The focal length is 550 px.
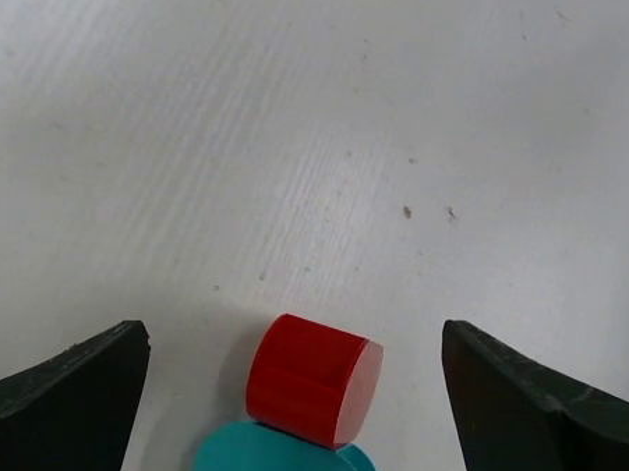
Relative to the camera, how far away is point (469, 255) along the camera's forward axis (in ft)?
0.904

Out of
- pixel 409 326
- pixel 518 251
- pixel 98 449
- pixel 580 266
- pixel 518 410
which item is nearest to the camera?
pixel 518 410

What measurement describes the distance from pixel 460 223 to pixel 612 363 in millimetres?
149

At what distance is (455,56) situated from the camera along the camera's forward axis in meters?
0.274

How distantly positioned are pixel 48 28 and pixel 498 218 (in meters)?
0.219

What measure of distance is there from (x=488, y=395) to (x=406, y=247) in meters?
0.151

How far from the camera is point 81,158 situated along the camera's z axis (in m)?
0.192

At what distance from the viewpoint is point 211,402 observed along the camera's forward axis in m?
0.211

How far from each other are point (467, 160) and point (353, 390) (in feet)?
0.485

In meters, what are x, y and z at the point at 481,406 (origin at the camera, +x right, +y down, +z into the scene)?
(0.036, 0.036, 0.114)

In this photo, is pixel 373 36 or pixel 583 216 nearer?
pixel 373 36

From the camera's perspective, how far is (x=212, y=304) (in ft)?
0.697

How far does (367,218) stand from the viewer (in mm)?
247

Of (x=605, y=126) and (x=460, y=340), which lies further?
(x=605, y=126)

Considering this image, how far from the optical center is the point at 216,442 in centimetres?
18.3

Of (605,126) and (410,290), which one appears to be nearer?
(410,290)

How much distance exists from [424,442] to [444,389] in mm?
27

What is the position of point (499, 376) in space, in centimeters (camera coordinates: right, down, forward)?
(3.5, 2.7, 10.2)

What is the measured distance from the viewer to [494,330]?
0.928 feet

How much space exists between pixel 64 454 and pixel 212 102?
149mm

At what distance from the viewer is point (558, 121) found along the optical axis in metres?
0.309

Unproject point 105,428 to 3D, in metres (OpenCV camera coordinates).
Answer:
(-0.047, 0.043, 0.118)

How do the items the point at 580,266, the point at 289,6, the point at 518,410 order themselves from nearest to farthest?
the point at 518,410, the point at 289,6, the point at 580,266
